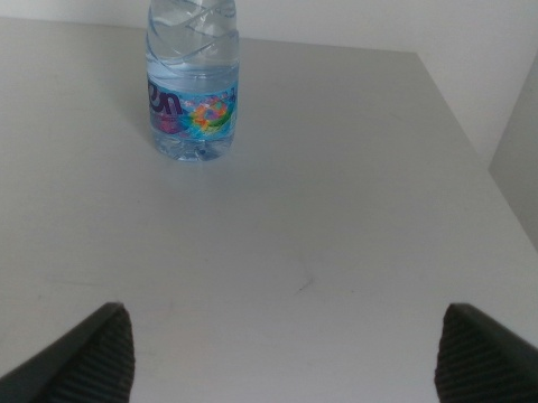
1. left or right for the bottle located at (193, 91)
Left, no doubt.
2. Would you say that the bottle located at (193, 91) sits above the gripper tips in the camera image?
Yes.
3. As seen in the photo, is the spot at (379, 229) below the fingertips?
No.
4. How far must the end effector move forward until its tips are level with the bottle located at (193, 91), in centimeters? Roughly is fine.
About 24 centimeters, forward only.
